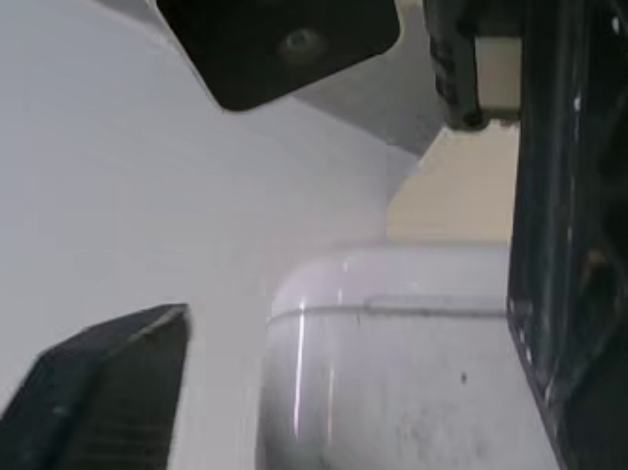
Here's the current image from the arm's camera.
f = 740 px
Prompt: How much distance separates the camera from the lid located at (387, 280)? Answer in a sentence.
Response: Along the camera's viewing axis, the lid located at (387, 280) is 8.8 centimetres out.

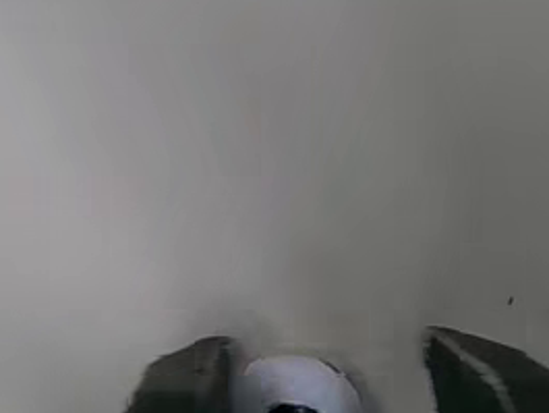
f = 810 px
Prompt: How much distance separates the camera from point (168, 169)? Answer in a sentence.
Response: Along the camera's viewing axis, point (168, 169) is 10.1 centimetres out.

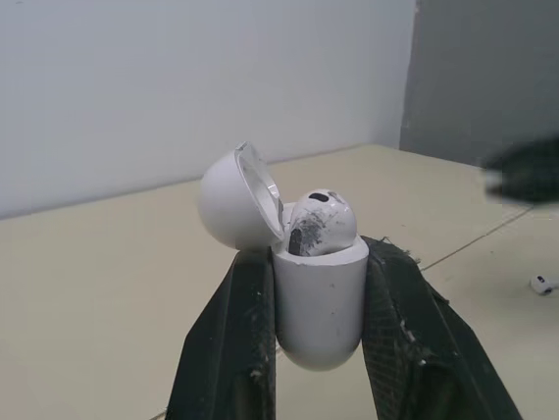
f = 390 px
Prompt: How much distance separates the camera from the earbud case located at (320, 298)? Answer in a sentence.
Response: Along the camera's viewing axis, the earbud case located at (320, 298) is 7.6 centimetres out.

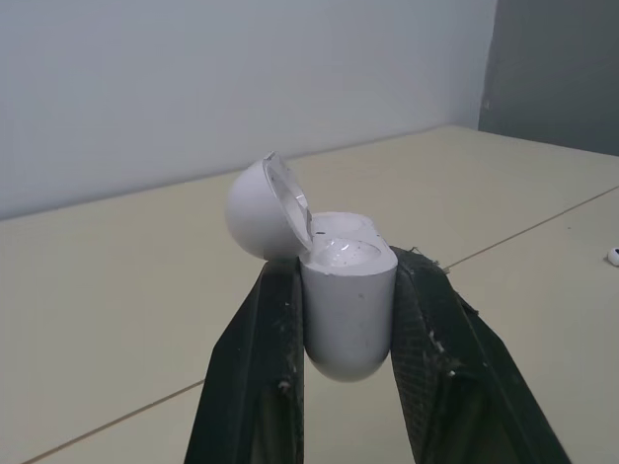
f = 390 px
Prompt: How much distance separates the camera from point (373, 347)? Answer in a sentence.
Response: Along the camera's viewing axis, point (373, 347) is 8.0 centimetres out.

